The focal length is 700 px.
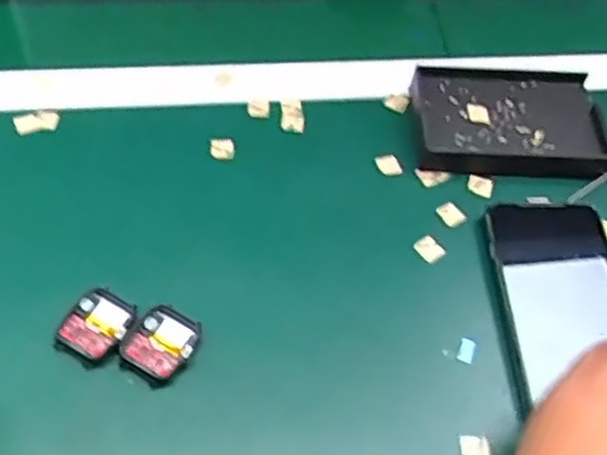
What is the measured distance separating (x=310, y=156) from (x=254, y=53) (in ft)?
0.783

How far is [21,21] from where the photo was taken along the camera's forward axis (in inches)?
26.12

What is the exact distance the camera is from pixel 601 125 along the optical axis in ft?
1.811

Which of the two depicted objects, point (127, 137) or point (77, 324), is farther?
point (127, 137)

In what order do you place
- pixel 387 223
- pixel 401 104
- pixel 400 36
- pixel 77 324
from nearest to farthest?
pixel 77 324, pixel 387 223, pixel 401 104, pixel 400 36

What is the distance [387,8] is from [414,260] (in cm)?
28.1

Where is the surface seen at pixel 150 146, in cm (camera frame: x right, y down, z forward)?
(-11.4, -6.0, 51.5)

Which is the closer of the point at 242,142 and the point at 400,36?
the point at 242,142

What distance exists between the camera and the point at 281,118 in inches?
21.21

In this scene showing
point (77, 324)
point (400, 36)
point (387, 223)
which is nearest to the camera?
point (77, 324)

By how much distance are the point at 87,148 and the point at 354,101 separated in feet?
0.688

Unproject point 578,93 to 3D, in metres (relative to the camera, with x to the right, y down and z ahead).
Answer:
(0.217, -0.105, 0.570)

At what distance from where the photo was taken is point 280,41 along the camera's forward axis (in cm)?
70.9

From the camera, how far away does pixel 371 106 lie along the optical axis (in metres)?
0.556

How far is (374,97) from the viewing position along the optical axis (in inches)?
22.32

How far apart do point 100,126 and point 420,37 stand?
0.325 metres

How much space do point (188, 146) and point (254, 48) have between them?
235 mm

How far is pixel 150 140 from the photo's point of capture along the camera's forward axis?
20.31 inches

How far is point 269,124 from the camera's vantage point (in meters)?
0.536

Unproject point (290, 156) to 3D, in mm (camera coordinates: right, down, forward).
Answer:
(-10, -53, 525)

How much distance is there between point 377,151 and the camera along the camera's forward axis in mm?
528

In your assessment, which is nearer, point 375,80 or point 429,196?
point 429,196

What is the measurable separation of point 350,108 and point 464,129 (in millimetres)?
89
